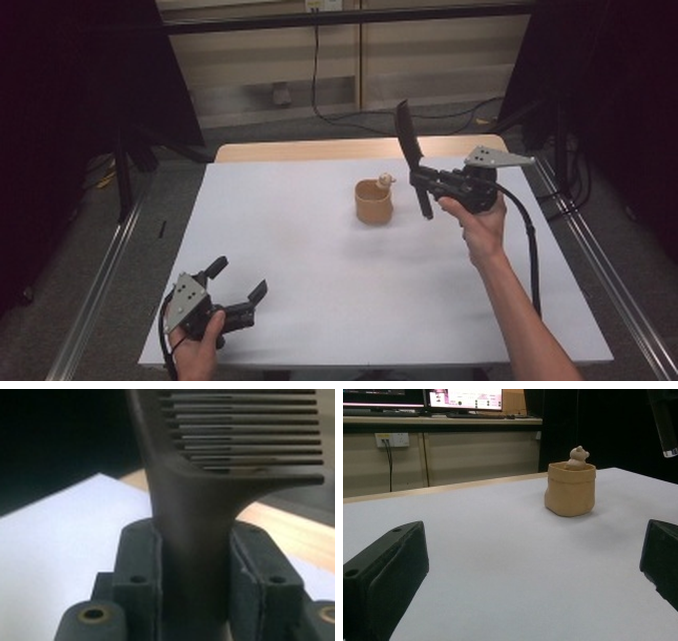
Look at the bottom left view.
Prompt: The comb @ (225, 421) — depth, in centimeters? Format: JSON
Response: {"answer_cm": 8.8}

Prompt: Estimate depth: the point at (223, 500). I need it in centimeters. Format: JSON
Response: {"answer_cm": 8.6}

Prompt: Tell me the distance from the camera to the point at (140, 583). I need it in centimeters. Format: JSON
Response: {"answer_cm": 7.4}

